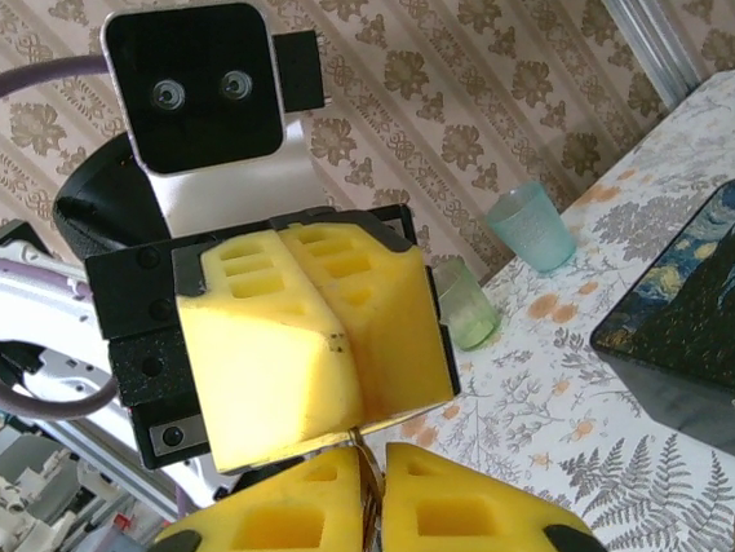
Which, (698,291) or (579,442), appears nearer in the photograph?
(698,291)

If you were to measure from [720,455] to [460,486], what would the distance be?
1.124 feet

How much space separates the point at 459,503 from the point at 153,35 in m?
0.129

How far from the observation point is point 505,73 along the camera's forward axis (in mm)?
748

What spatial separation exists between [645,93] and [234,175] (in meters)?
0.832

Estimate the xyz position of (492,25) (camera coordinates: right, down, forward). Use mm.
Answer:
(182, -363, 729)

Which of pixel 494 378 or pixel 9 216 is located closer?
pixel 494 378

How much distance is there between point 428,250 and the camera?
78.7cm

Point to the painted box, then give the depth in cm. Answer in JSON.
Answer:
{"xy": [709, 294], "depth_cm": 31.5}

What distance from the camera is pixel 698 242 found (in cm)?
35.6

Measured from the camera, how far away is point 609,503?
0.352 metres

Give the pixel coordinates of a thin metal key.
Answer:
[367,488]

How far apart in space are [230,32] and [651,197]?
59.7cm

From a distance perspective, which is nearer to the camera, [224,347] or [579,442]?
[224,347]

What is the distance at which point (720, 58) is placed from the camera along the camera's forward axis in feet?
2.349

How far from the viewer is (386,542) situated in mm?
60

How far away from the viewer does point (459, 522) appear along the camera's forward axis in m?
0.072

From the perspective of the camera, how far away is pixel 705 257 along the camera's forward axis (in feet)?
1.118

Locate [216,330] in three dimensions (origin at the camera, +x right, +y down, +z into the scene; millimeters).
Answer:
(-27, 10, 88)
